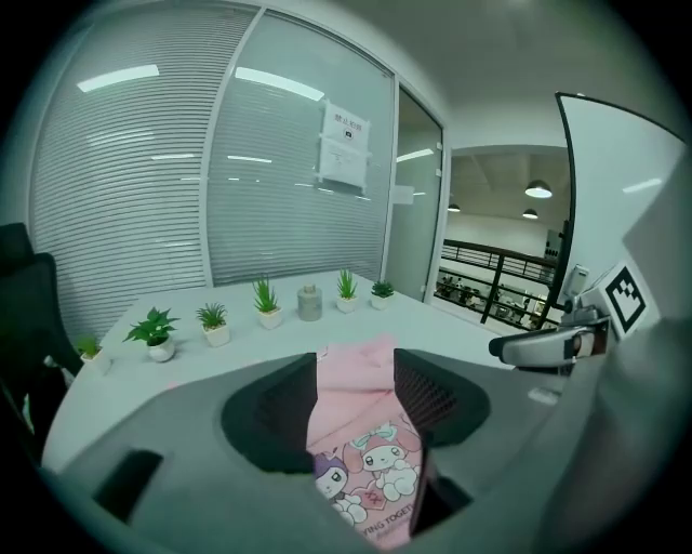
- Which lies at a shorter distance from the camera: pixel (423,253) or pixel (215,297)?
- Pixel (215,297), by the look of it.
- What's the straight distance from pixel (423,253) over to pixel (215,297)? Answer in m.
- Roughly 1.88 meters.
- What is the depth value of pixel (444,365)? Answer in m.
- 0.06 meters from the camera.
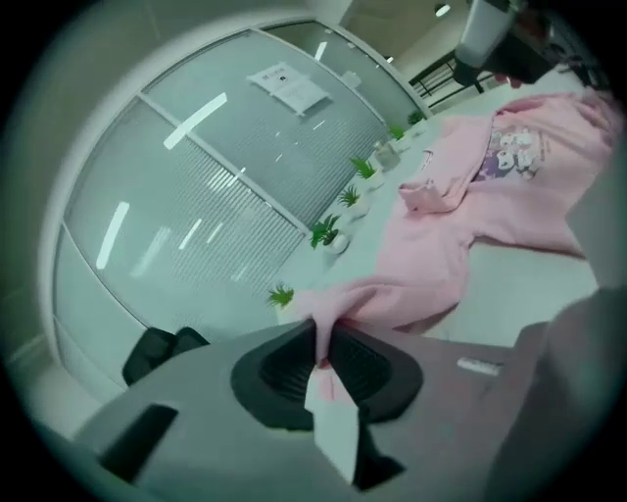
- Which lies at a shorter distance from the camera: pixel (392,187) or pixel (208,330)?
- Pixel (392,187), by the look of it.
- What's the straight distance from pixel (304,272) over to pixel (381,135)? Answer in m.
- Roughly 1.21 meters.
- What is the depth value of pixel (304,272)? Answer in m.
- 0.47 meters from the camera.
